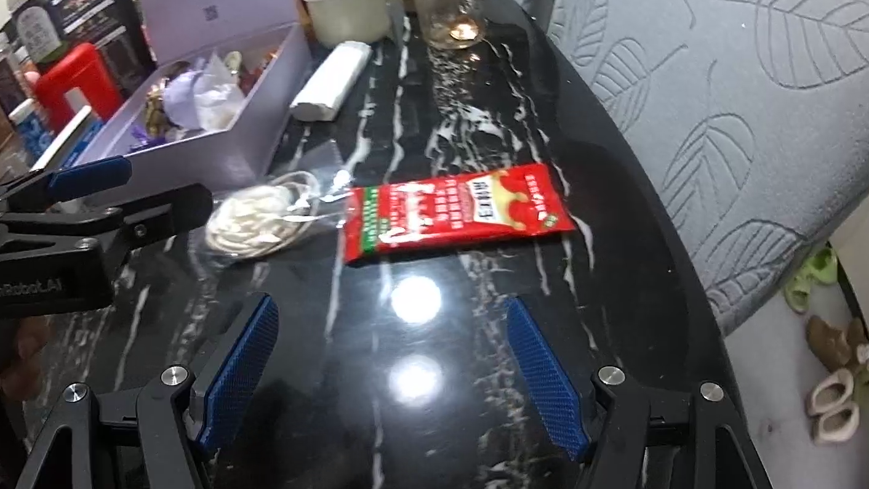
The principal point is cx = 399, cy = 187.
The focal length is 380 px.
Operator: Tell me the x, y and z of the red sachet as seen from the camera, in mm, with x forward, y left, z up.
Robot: 219, -36, -12
